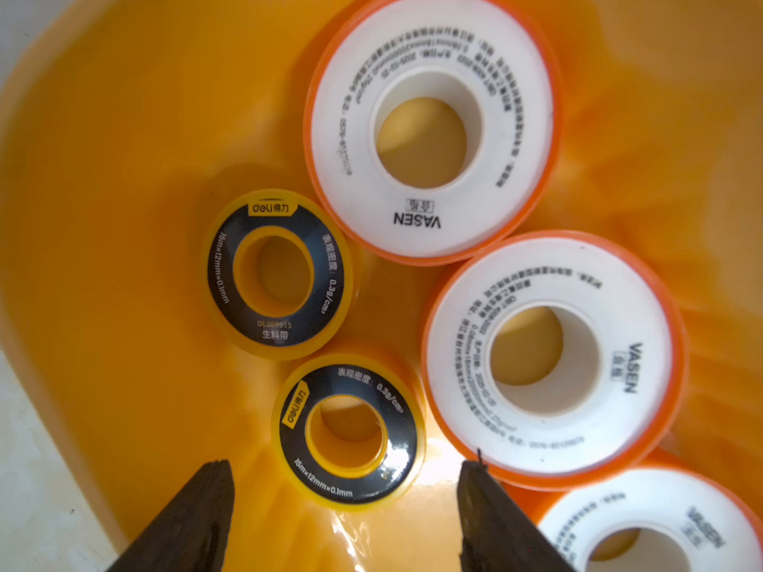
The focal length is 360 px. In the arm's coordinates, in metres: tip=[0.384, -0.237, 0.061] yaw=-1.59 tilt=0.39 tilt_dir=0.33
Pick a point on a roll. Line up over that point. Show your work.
Roll: pixel (433, 40)
Going straight down, the gripper lands at: (350, 415)
Error right in the image ≈ 0.025 m
Error up in the image ≈ 0.111 m
Image right, in the arm's axes = (cos(yaw), sin(yaw)) = (cos(-1.59), sin(-1.59)) = (-0.019, -1.000)
Image up, in the arm's axes = (-sin(yaw), cos(yaw)) = (1.000, -0.019)
Move = error right · image right + error up · image up = 0.025 · (-0.019, -1.000) + 0.111 · (1.000, -0.019) = (0.111, -0.027) m
New position = tip + move = (0.384, -0.237) + (0.111, -0.027) = (0.495, -0.264) m
Length of the move = √(0.111² + (-0.027)²) = 0.114 m
Already lined up (within 0.02 m)? 0.114 ≥ 0.02, so no
